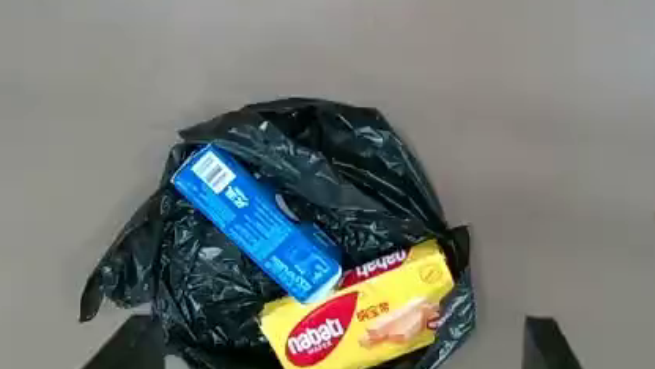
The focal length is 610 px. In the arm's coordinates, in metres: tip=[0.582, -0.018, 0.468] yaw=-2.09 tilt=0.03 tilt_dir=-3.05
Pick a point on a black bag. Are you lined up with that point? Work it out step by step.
Black bag: at (339, 166)
Going straight down, the gripper lands at: (370, 111)
Offset right in the picture ≈ -0.031 m
Offset up in the picture ≈ -0.051 m
Picture right, in the arm's axes = (cos(yaw), sin(yaw)) = (cos(-2.09), sin(-2.09)) = (-0.496, -0.868)
Picture up, in the arm's axes = (-sin(yaw), cos(yaw)) = (0.868, -0.496)
Move = offset right × picture right + offset up × picture up = -0.031 × (-0.496, -0.868) + (-0.051) × (0.868, -0.496) = (-0.029, 0.052) m
Goal = tip + move = (0.582, -0.018) + (-0.029, 0.052) = (0.553, 0.034) m
Length of the move = √((-0.029)² + 0.052²) = 0.060 m
Lined up (within 0.02 m)? 0.060 ≥ 0.02, so no
